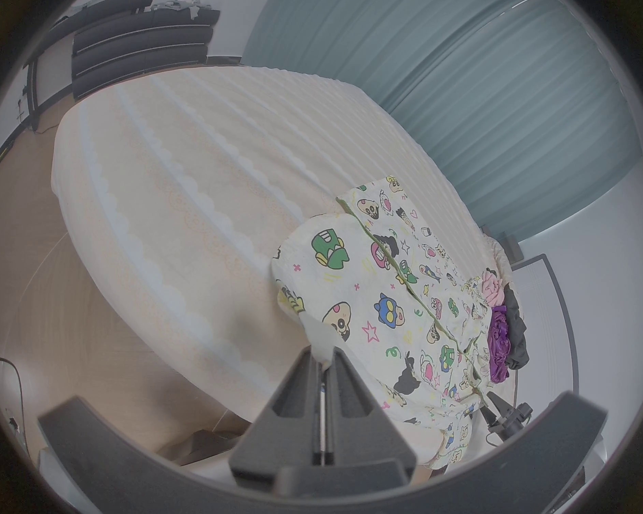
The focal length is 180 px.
### camera distance: the surface at [323, 170] less than the surface at [414, 328]?
Nope

### What's nearer the camera in this picture, the surface at [463, 236] or the surface at [260, 205]?
Between the surface at [463, 236] and the surface at [260, 205], the lens is nearest to the surface at [260, 205].

### Could you figure out which of the surface at [252, 173] and the surface at [427, 172] is farther away?
Of the surface at [252, 173] and the surface at [427, 172], the one sitting further away is the surface at [427, 172].

### Range to the surface at [164, 273]? Answer in m. A rough figure will do.
The distance from the camera to the surface at [164, 273] is 0.11 meters.

